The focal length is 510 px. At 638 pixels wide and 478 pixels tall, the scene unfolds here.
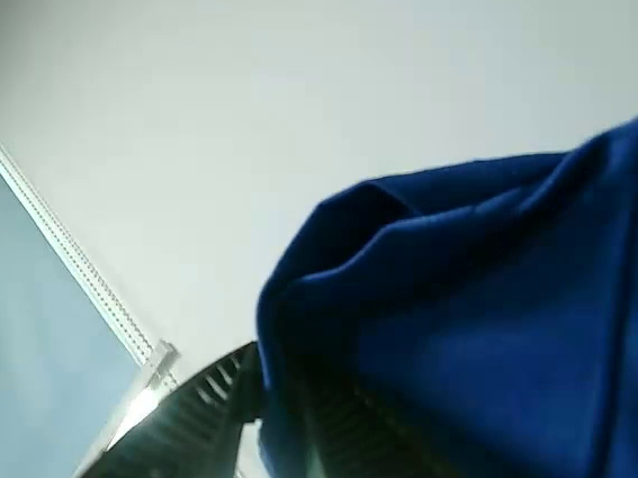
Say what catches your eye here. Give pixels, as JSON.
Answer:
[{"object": "blue shirt", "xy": [485, 315]}]

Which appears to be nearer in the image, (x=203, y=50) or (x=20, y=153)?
(x=203, y=50)

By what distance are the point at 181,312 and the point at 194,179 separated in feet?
0.56

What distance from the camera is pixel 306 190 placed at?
1.871 ft

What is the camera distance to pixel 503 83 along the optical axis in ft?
1.57

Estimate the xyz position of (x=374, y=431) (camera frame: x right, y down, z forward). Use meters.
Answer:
(0.010, 0.036, 0.095)

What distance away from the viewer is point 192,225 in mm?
645

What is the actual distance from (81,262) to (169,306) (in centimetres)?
18.2

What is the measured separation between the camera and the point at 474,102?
0.49m

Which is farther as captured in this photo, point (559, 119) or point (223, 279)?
point (223, 279)

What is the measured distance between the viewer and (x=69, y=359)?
0.74 meters

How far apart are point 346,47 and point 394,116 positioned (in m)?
0.10

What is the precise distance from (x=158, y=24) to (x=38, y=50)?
267 mm

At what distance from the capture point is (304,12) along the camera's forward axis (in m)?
0.59

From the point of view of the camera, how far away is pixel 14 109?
84.3cm

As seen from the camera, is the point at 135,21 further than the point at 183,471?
Yes

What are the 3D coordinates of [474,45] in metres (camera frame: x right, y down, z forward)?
(0.147, -0.184, 0.493)

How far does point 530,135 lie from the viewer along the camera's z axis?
0.47m
